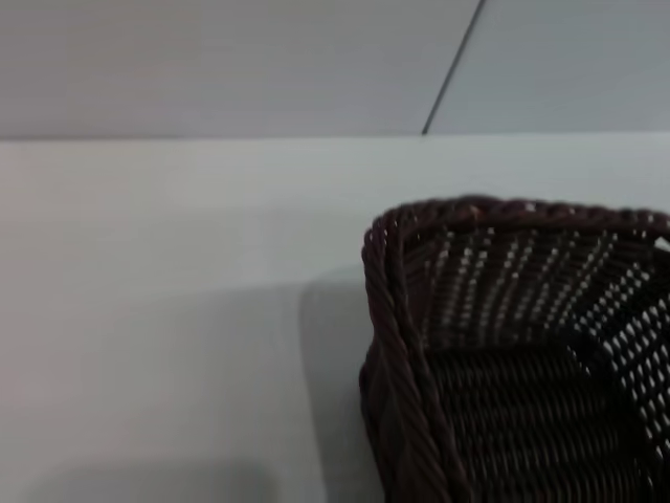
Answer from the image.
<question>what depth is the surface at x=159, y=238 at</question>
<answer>451 millimetres</answer>
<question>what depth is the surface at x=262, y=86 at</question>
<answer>483 millimetres</answer>
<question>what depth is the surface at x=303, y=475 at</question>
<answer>369 millimetres</answer>
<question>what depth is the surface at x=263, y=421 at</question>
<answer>385 millimetres</answer>
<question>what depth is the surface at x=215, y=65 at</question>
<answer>456 millimetres</answer>
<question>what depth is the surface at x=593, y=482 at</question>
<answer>394 millimetres</answer>
